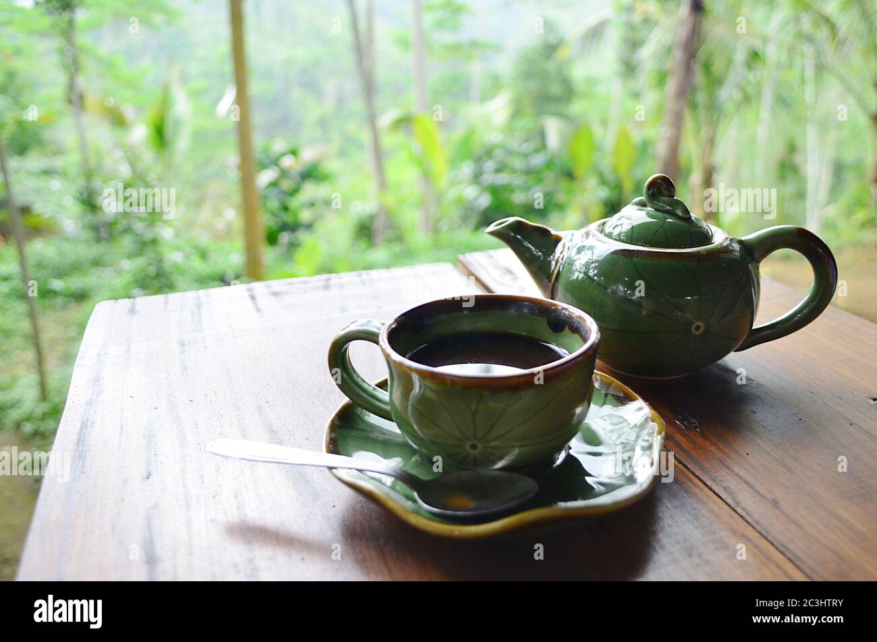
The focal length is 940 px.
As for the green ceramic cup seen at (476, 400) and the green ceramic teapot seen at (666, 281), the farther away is the green ceramic teapot.
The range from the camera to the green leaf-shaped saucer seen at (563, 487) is 42 centimetres.
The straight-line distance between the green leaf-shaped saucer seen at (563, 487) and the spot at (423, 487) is 6 centimetres.
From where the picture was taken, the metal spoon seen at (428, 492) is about 41 centimetres away.
